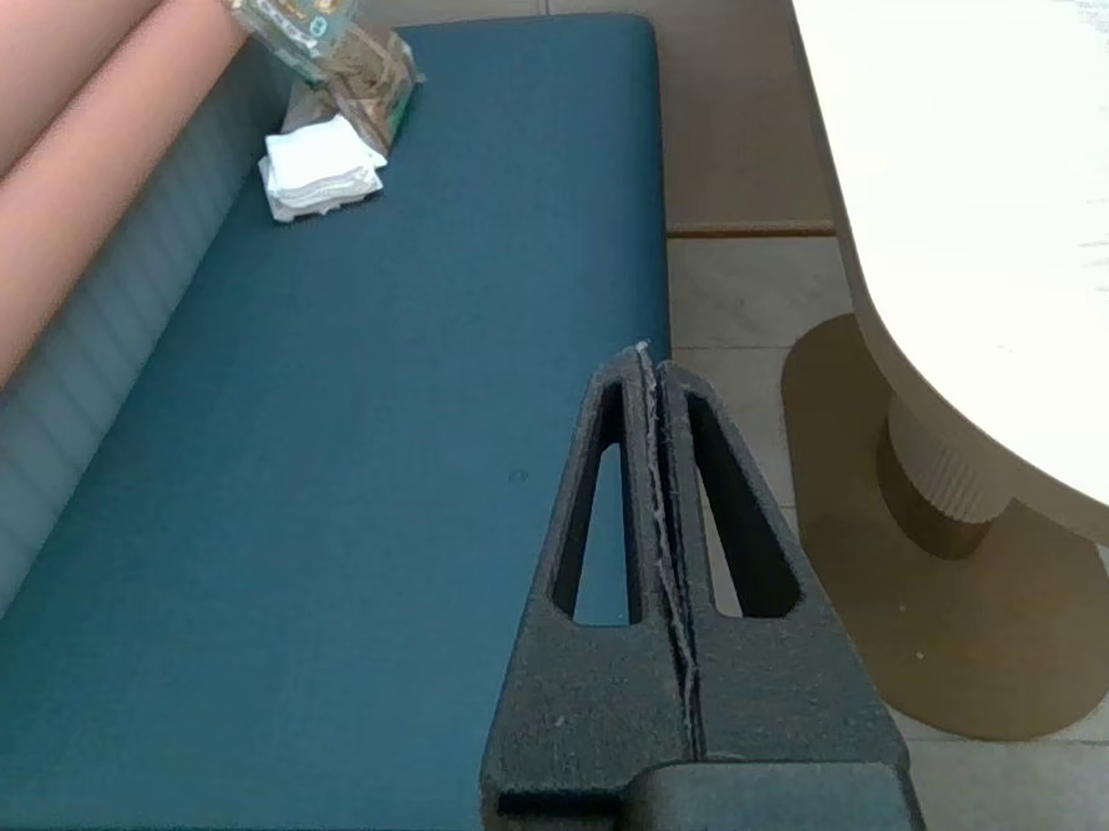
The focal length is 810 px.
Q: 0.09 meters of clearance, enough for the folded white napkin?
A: no
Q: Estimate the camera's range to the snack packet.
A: 0.974 meters
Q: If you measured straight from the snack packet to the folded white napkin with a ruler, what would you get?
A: 0.182 meters
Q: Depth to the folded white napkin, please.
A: 0.947 meters
